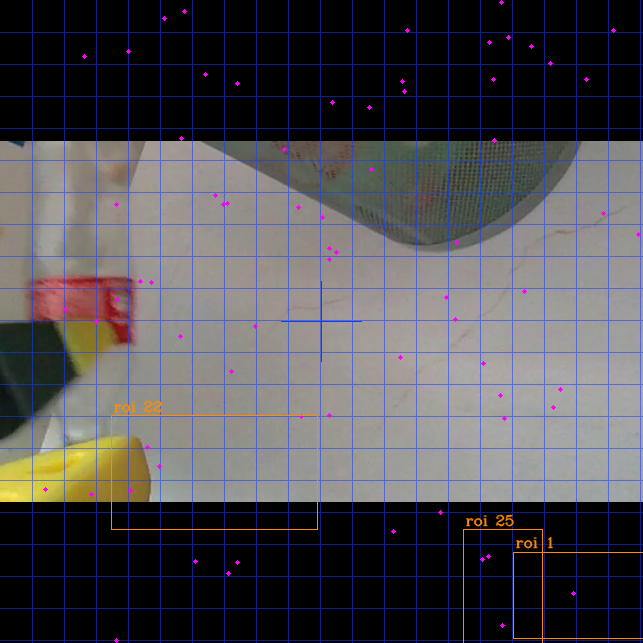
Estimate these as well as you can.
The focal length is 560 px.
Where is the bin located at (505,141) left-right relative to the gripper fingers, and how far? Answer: 6 cm right
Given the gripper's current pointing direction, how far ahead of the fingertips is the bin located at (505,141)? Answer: about 25 cm
